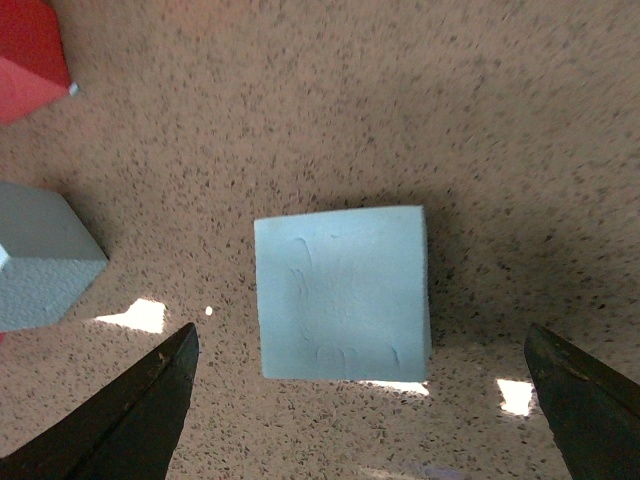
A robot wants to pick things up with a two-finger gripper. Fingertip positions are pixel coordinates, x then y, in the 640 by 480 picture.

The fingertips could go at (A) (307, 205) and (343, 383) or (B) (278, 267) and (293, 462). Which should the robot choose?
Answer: A

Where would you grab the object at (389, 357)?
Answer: [[352, 188], [363, 393]]

